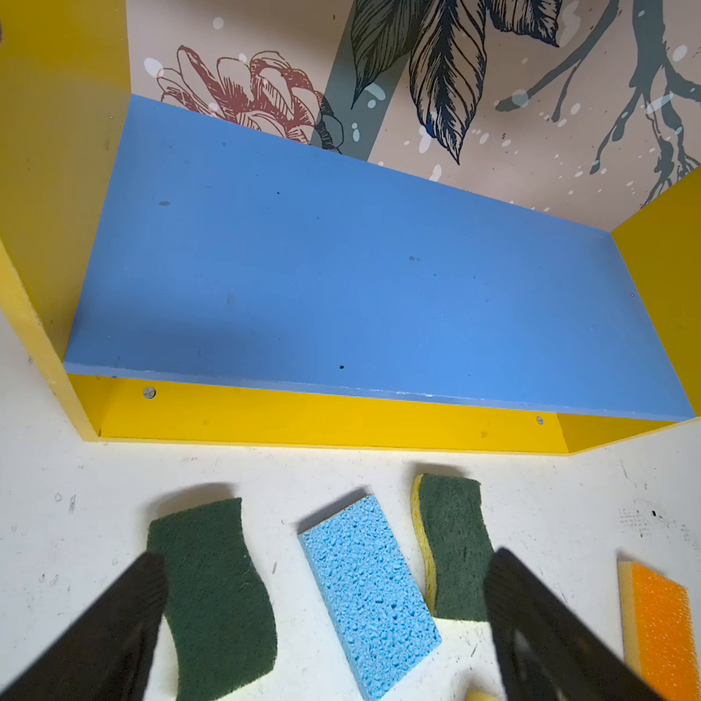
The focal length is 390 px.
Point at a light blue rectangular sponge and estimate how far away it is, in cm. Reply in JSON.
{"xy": [366, 582], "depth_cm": 32.1}
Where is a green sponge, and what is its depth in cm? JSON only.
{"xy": [455, 546], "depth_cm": 35.1}
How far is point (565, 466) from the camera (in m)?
0.465
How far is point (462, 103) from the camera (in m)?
0.511
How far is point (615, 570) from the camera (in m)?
0.427
